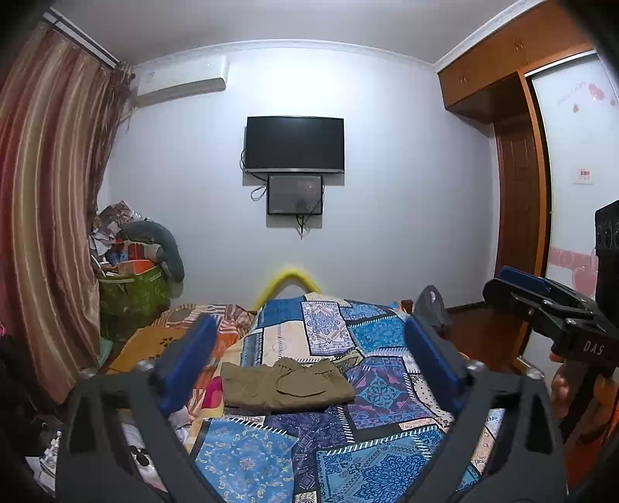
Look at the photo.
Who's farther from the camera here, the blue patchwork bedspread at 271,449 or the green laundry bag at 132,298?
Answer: The green laundry bag
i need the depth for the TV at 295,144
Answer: 1.61 m
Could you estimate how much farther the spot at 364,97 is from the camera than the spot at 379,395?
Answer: 1.15 m
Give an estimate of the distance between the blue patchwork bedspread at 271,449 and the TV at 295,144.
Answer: 1.72 m
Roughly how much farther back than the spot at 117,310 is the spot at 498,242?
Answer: 0.70 m
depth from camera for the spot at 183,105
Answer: 1.52 m
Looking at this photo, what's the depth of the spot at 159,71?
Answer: 1.30 m
